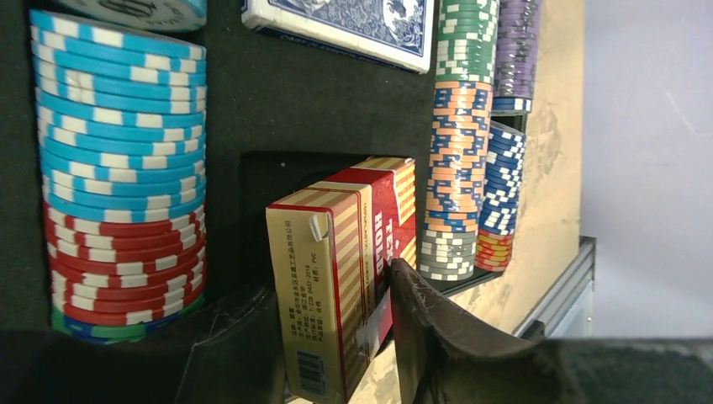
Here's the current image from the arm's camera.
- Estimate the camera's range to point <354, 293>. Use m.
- From where the picture was taken, point <354, 293> is about 0.113 meters away.
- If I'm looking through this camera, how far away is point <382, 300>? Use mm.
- The z-distance from the camera to point <382, 300> is 135 millimeters.
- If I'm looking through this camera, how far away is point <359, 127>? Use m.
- Point <359, 127> is at a depth of 0.155 meters.
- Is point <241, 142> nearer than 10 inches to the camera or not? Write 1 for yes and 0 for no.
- 1
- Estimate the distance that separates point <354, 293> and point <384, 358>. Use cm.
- Point <354, 293> and point <384, 358> sit about 18.5 centimeters from each other.
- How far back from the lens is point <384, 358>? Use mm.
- From the viewpoint of this photo, point <384, 358> is 274 millimeters away.
